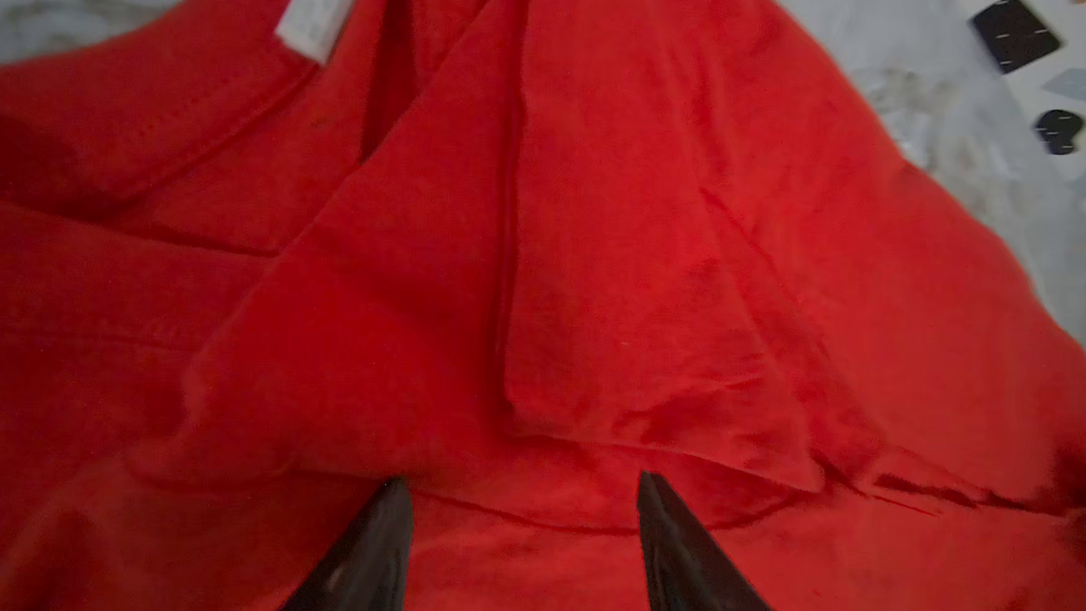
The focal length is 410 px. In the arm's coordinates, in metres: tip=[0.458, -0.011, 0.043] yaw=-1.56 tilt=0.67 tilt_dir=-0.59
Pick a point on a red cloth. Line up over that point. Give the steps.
Red cloth: at (548, 250)
Where the gripper would land: (496, 474)
Offset right in the image: about 0.014 m
Offset up in the image: about 0.056 m
Image right, in the arm's axes = (cos(yaw), sin(yaw)) = (cos(-1.56), sin(-1.56)) = (0.011, -1.000)
Image up, in the arm's axes = (-sin(yaw), cos(yaw)) = (1.000, 0.011)
Move = offset right * image right + offset up * image up = 0.014 * (0.011, -1.000) + 0.056 * (1.000, 0.011) = (0.056, -0.013) m
Target = tip + move = (0.458, -0.011) + (0.056, -0.013) = (0.514, -0.024) m
Length of the move = sqrt(0.056^2 + (-0.013)^2) = 0.057 m
Lined up to begin with (within 0.02 m)? 0.057 >= 0.02, so no
